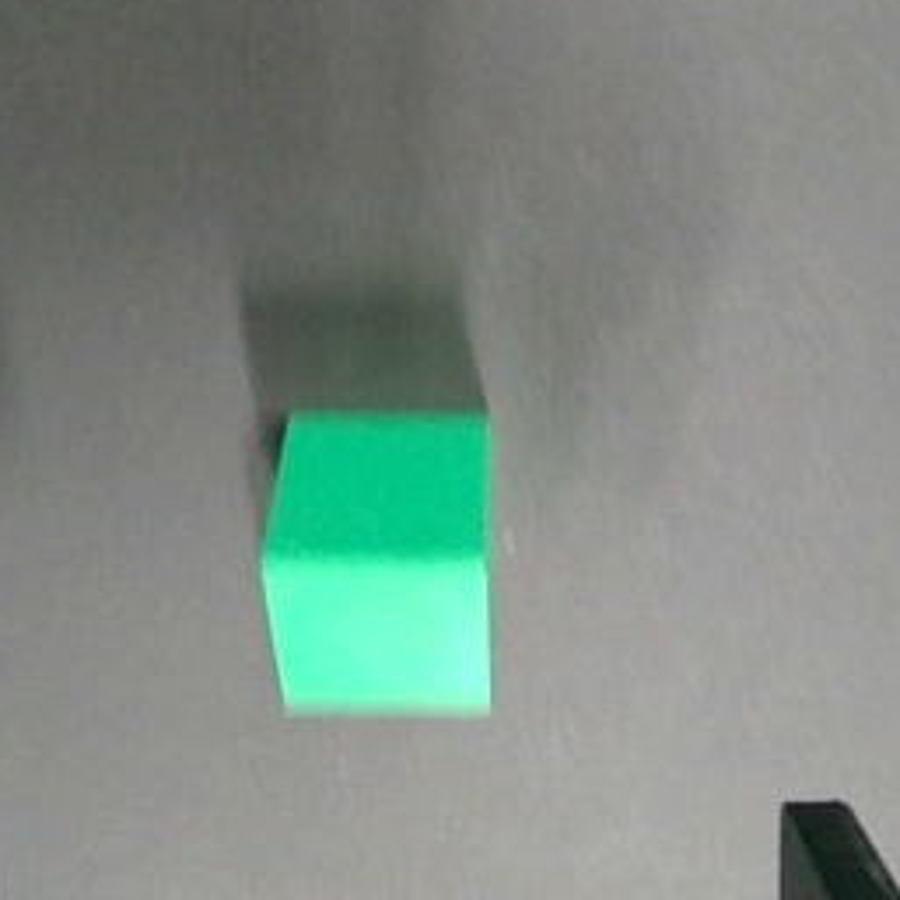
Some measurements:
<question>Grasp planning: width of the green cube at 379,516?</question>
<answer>3 centimeters</answer>
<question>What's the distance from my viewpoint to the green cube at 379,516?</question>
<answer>21 centimeters</answer>
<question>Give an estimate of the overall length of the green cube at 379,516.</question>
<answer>5 centimeters</answer>
